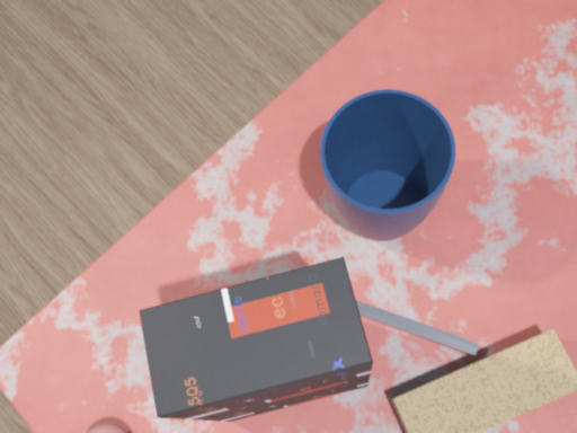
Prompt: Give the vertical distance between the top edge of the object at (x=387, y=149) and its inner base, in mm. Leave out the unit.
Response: 123

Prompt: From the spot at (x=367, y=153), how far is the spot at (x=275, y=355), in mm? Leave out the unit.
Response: 271

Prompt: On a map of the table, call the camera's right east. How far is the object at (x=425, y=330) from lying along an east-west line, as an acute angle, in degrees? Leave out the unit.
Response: 21

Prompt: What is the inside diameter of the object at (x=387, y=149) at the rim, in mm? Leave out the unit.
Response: 91

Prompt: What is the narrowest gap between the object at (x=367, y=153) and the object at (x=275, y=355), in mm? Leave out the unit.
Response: 58

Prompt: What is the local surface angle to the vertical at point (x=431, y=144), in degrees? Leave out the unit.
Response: 4

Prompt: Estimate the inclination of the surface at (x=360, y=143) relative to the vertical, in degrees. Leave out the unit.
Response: 7

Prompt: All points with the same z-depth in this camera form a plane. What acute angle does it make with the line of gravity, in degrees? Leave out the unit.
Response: 71

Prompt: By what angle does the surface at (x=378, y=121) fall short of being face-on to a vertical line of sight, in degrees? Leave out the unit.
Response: 86

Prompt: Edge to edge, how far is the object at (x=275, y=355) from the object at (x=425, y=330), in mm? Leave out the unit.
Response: 4

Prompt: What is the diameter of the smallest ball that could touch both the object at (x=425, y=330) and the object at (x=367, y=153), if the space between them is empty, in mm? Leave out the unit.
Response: 53

